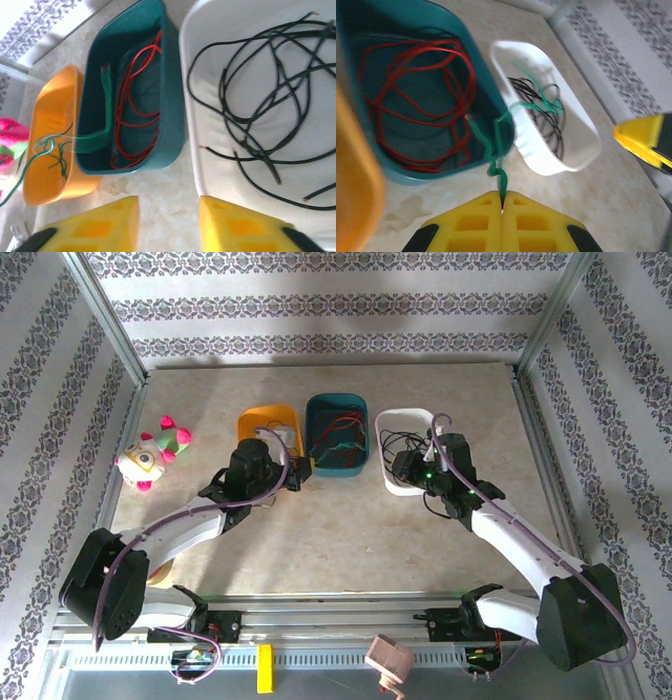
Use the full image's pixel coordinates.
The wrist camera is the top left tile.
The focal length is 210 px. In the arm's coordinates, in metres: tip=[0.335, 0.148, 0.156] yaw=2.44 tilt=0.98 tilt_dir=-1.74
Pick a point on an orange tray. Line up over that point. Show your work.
Orange tray: at (52, 105)
Going straight down, the gripper lands at: (256, 203)
Offset right in the picture ≈ -0.383 m
Offset up in the picture ≈ 0.201 m
Picture right, in the arm's axes = (cos(yaw), sin(yaw)) = (cos(2.44), sin(2.44)) = (-0.764, 0.645)
Picture up, in the arm's axes = (-sin(yaw), cos(yaw)) = (-0.645, -0.764)
Move = offset right × picture right + offset up × picture up = -0.383 × (-0.764, 0.645) + 0.201 × (-0.645, -0.764) = (0.163, -0.401) m
Goal = tip + move = (0.335, 0.148) + (0.163, -0.401) = (0.498, -0.253) m
Distance to move = √(0.163² + (-0.401)²) = 0.433 m
Lined up already (within 0.02 m)? 0.433 ≥ 0.02, so no
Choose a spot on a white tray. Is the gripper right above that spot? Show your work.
White tray: at (191, 130)
Going straight down, the gripper lands at: (256, 203)
Offset right in the picture ≈ -0.031 m
Offset up in the picture ≈ 0.063 m
Picture right, in the arm's axes = (cos(yaw), sin(yaw)) = (cos(2.44), sin(2.44)) = (-0.764, 0.645)
Picture up, in the arm's axes = (-sin(yaw), cos(yaw)) = (-0.645, -0.764)
Move = offset right × picture right + offset up × picture up = -0.031 × (-0.764, 0.645) + 0.063 × (-0.645, -0.764) = (-0.017, -0.068) m
Goal = tip + move = (0.335, 0.148) + (-0.017, -0.068) = (0.318, 0.080) m
Distance to move = √((-0.017)² + (-0.068)²) = 0.070 m
Lined up (within 0.02 m)? 0.070 ≥ 0.02, so no
